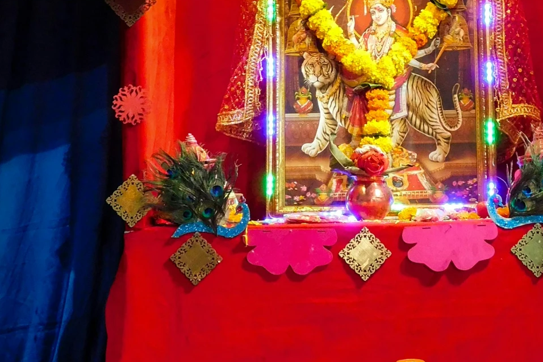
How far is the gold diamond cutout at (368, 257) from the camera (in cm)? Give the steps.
Endpoints: (350, 239), (379, 268)
Actual size ≈ 16.3 cm
Size in pixels = √((379 - 350)² + (268 - 239)²) = 41 px
Focal length ≈ 1060 px
Depth = focal length × actual size / size in pixels = 1060 × 16.3 / 41 = 421.4 cm
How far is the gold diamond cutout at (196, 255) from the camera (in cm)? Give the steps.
Endpoints: (182, 244), (210, 272)
Actual size ≈ 16.1 cm
Size in pixels = √((210 - 182)² + (272 - 244)²) = 40 px
Depth = focal length × actual size / size in pixels = 1060 × 16.1 / 40 = 426.6 cm
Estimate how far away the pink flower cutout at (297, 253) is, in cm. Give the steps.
Endpoints: (246, 238), (337, 239)
Actual size ≈ 36.3 cm
Size in pixels = √((337 - 246)² + (239 - 238)²) = 91 px
Depth = focal length × actual size / size in pixels = 1060 × 36.3 / 91 = 422.8 cm
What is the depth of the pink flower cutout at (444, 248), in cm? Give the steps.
Endpoints: (402, 239), (497, 235)
Actual size ≈ 37.7 cm
Size in pixels = √((497 - 402)² + (239 - 235)²) = 95 px
Depth = focal length × actual size / size in pixels = 1060 × 37.7 / 95 = 420.7 cm
